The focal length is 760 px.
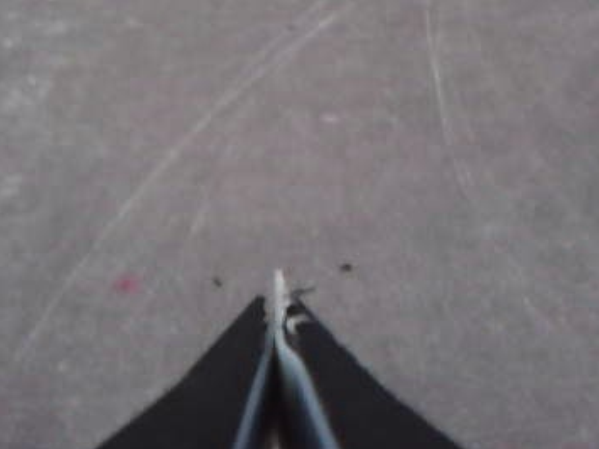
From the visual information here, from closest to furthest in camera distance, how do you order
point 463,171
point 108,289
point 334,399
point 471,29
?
point 334,399, point 108,289, point 463,171, point 471,29

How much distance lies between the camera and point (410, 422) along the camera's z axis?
90mm

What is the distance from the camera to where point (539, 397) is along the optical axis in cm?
26.0

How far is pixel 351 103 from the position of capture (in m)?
0.41

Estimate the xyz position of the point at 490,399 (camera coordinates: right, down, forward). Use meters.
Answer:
(0.063, 0.058, 0.260)

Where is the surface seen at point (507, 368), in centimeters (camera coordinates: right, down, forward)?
(7.1, 4.9, 27.0)

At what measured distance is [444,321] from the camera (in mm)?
287

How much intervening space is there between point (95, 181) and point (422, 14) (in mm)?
260

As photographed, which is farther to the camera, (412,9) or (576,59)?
(412,9)

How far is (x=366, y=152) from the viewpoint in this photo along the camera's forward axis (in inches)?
14.80

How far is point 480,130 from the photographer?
389mm

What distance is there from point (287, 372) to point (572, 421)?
6.85 inches

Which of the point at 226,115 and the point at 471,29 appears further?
the point at 471,29

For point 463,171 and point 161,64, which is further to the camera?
point 161,64

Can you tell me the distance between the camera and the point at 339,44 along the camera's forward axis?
472 millimetres

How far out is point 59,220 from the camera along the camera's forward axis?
1.111 ft

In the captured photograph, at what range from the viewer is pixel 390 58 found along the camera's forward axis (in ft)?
1.49

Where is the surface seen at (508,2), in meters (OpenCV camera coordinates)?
(0.143, -0.152, 0.517)

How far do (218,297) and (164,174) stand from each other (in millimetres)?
91

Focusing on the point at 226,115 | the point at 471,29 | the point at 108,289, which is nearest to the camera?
the point at 108,289

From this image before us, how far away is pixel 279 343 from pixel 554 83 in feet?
1.18

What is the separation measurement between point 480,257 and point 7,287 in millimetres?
191

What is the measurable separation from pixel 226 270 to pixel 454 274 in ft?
0.30
